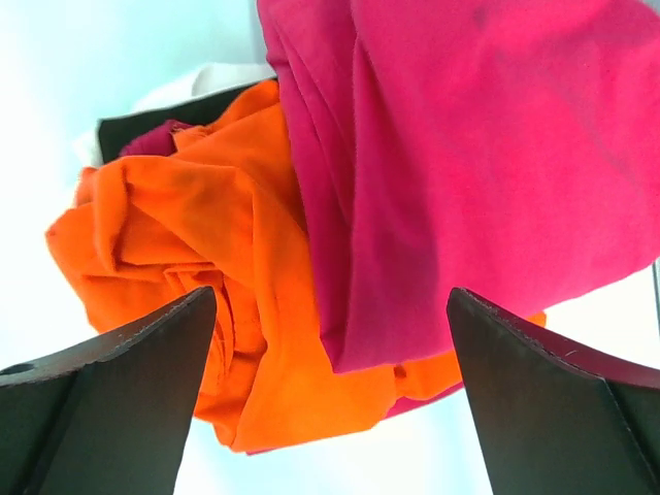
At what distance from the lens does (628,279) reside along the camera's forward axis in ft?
1.07

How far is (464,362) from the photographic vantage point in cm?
13.5

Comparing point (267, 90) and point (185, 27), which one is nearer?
point (267, 90)

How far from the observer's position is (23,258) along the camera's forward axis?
29.3 cm

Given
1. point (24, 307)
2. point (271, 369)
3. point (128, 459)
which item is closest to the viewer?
point (128, 459)

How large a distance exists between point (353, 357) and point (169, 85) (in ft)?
0.72

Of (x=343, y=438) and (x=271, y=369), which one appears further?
(x=343, y=438)

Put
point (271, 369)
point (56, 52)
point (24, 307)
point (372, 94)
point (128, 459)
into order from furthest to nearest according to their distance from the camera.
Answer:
1. point (24, 307)
2. point (56, 52)
3. point (271, 369)
4. point (372, 94)
5. point (128, 459)

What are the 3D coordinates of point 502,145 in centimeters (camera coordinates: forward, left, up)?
(18.4, -7.7, 4.8)

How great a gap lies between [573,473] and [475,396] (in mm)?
49

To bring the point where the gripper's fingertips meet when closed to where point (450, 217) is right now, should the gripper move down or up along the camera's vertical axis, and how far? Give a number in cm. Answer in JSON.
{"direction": "up", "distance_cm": 3.1}

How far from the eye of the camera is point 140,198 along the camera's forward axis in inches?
7.03

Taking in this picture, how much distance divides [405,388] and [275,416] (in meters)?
0.08

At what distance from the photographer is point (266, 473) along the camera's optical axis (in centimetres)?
35.1

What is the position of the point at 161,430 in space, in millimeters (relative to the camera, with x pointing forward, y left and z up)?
(105, 45, -47)

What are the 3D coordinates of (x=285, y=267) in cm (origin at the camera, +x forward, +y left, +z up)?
(18.4, 2.3, -0.8)

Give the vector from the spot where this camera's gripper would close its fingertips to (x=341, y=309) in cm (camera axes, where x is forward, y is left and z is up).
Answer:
(3.3, -0.4, -1.0)

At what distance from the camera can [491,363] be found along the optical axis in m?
0.11

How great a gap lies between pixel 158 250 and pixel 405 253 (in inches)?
4.45

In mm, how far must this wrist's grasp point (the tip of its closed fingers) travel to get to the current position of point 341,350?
40

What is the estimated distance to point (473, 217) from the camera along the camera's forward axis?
7.05 inches

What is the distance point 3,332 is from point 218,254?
0.797 ft

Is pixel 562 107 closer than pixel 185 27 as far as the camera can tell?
Yes

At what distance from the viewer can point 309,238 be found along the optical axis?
0.18 m

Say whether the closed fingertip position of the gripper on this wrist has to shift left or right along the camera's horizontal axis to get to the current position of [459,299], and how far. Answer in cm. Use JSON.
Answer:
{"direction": "right", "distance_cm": 4.5}

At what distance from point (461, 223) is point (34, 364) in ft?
0.51

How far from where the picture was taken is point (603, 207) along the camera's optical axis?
217mm
